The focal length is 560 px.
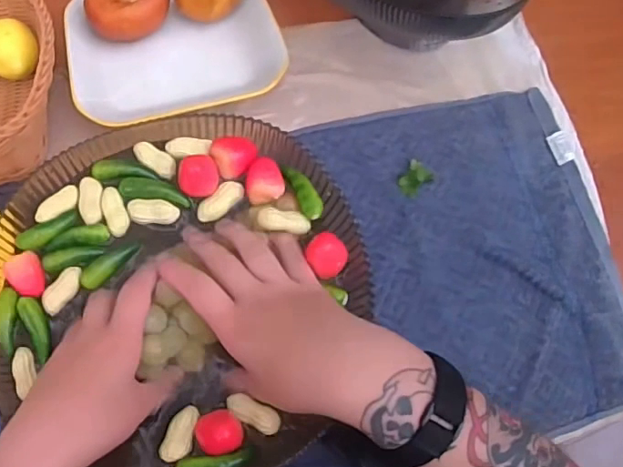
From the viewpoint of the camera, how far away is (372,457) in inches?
12.16

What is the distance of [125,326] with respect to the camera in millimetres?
340

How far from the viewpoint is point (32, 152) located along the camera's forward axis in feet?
1.377

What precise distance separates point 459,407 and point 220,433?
0.461ft

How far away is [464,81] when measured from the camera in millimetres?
540

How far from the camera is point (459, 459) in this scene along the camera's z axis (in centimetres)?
28.9

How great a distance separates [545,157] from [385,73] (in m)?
0.181

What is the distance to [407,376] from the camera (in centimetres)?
29.0

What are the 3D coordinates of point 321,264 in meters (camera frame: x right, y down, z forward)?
(0.008, 0.020, 0.381)

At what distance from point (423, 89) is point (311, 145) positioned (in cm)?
13.4

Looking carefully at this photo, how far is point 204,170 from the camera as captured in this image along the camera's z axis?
394 millimetres

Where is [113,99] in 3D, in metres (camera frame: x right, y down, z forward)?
(-0.180, -0.124, 0.482)

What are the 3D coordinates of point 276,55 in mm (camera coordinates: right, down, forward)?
(-25, -157, 490)

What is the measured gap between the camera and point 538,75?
551 millimetres

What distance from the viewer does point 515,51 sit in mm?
556
